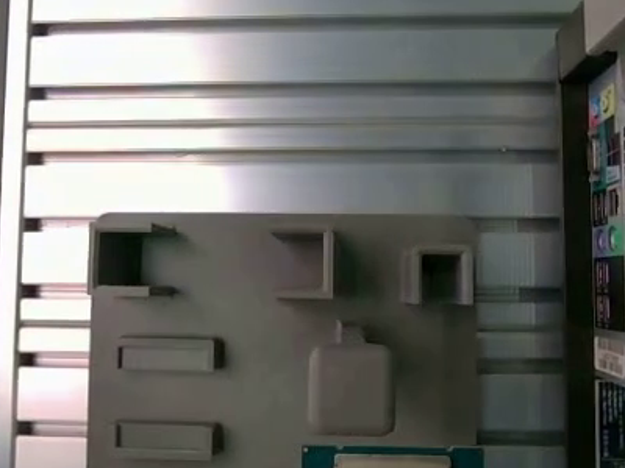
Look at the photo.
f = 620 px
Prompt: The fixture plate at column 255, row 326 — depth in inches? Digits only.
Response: 14

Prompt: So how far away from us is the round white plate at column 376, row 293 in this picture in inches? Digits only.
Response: no round white plate in this image

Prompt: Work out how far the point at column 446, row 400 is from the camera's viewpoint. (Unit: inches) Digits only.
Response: 13

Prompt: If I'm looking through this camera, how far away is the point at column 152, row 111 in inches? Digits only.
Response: 14

